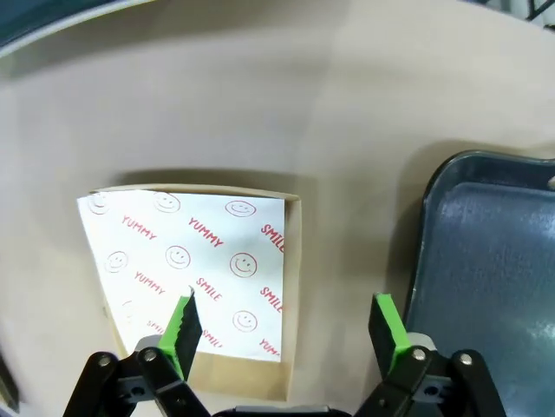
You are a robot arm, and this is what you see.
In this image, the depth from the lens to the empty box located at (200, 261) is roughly 0.199 m.
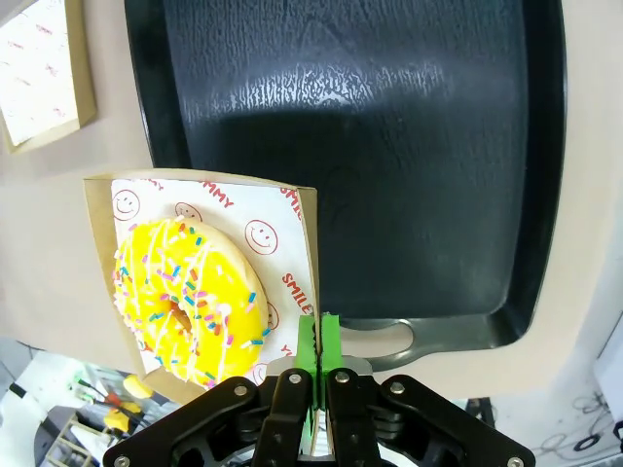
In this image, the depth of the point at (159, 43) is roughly 0.210 m.
